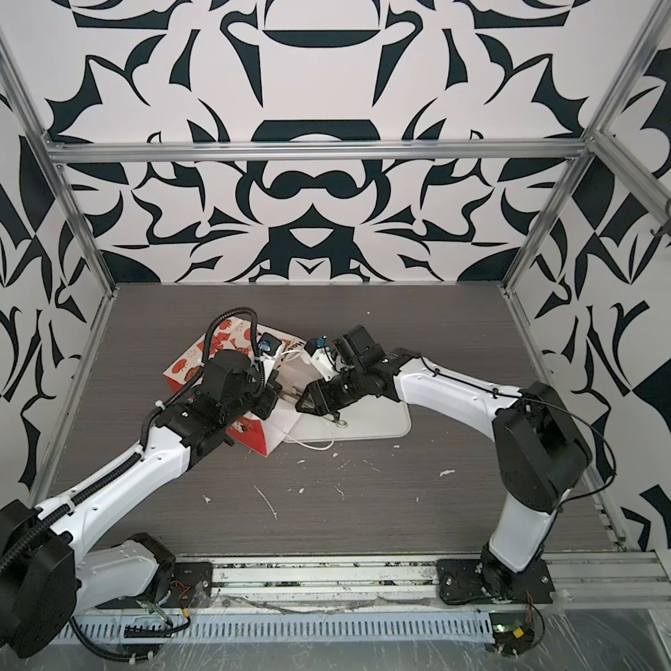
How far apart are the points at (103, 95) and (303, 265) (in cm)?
62.9
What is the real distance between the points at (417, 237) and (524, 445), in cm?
79.2
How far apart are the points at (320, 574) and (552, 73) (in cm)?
106.7
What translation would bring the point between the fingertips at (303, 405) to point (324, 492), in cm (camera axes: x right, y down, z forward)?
4.3, 17.3, -1.8
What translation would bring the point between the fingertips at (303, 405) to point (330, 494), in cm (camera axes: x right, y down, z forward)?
5.4, 17.7, -1.8
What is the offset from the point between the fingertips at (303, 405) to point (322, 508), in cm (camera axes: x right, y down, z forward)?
3.7, 19.9, -3.0
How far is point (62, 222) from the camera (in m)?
1.053
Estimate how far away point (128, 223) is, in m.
1.113
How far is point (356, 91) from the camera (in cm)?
87.4
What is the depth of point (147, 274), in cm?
123.7
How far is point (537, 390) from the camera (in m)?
0.517
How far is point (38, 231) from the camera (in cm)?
94.6
